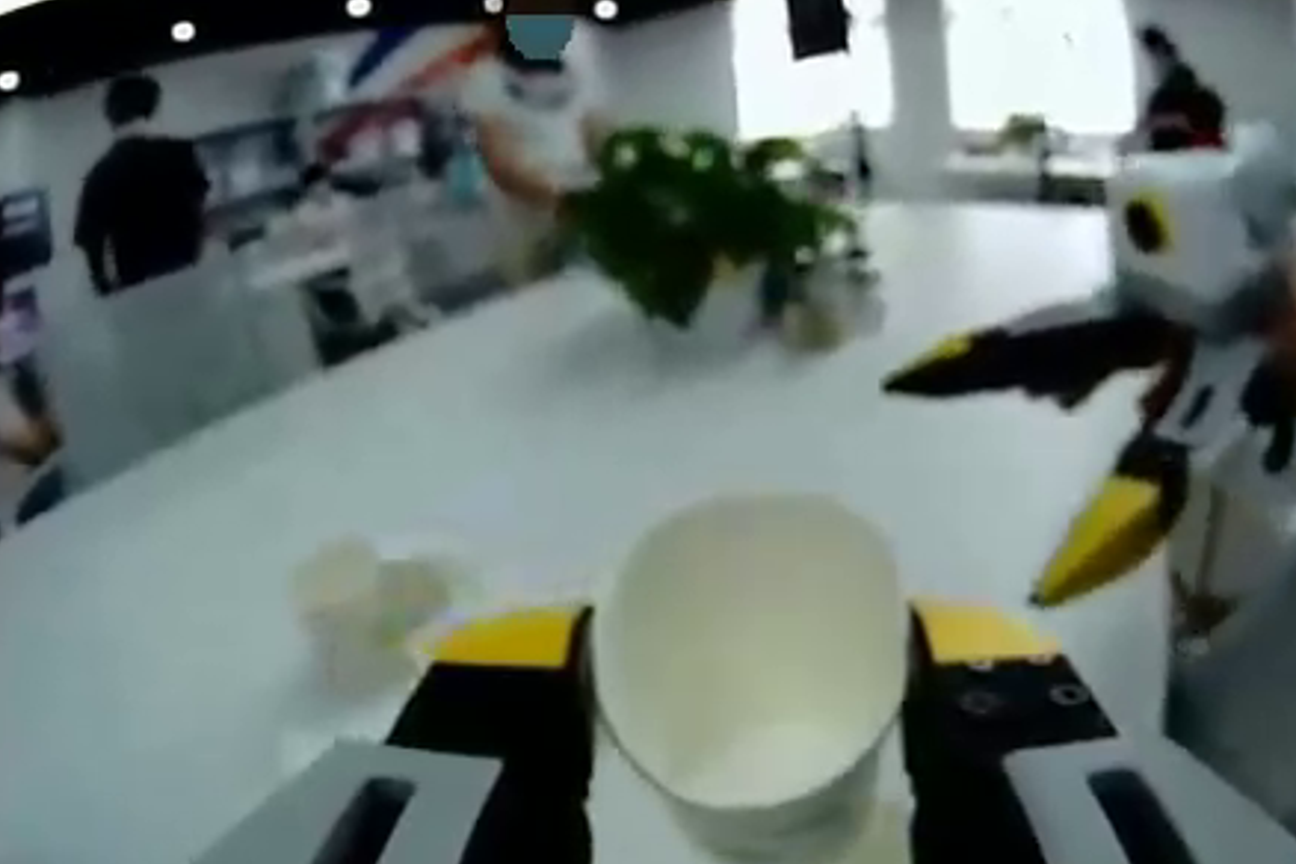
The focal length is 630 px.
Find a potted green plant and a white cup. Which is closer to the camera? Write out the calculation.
Potted green plant: pixel (687, 211), depth ≈ 73.4 cm
White cup: pixel (708, 649), depth ≈ 10.7 cm
Depths: 10.7 < 73.4
Closer: white cup
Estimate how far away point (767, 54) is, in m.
5.66
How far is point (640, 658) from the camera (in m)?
0.10
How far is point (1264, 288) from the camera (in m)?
0.18
